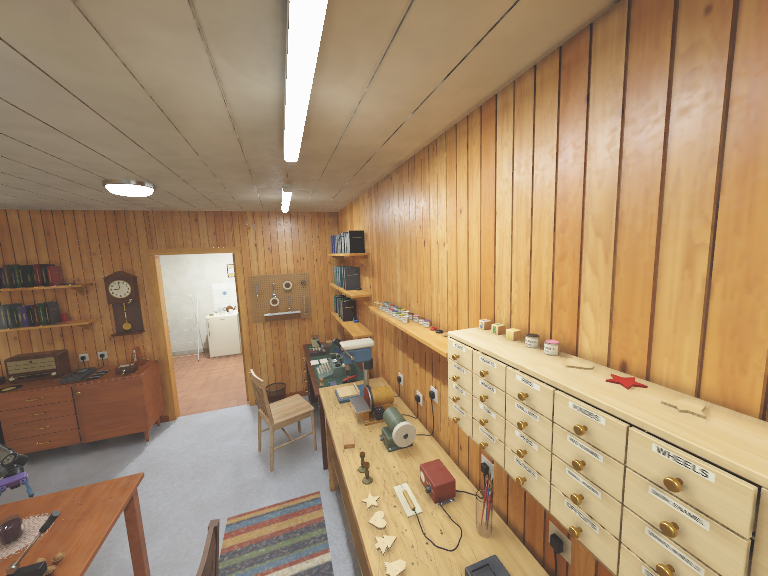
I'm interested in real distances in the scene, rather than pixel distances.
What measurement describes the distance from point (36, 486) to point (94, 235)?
2435 mm

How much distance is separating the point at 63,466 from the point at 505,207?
454.0 centimetres

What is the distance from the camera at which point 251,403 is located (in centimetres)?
395.0

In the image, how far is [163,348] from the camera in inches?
139.73

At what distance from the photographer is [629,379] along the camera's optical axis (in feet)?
2.272

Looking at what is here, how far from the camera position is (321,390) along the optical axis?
7.914 ft

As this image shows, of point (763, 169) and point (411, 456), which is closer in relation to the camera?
point (763, 169)

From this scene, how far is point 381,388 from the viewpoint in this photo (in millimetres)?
2008

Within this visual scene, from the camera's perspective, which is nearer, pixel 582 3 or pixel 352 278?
pixel 582 3

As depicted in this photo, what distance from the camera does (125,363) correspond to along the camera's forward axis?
3.451 meters

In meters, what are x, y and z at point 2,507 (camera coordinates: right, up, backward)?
(-1.971, -1.134, -1.526)

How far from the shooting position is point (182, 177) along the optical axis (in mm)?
2054

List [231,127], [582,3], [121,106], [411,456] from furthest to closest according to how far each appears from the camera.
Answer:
[411,456] > [231,127] > [121,106] > [582,3]

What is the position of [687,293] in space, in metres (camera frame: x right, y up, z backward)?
(0.633, -0.011, -0.616)

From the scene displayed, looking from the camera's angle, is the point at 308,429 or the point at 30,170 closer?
the point at 30,170

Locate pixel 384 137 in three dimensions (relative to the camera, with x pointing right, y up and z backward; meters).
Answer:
(0.002, 0.748, -1.468)

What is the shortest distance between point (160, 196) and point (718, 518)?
3.534 metres

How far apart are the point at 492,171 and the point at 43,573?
223.5cm

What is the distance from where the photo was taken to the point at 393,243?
217.7 cm

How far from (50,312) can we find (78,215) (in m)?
1.055

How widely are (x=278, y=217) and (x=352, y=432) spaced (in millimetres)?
2962

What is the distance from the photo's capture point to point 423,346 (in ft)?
6.003

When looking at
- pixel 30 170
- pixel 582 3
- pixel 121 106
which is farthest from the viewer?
pixel 30 170
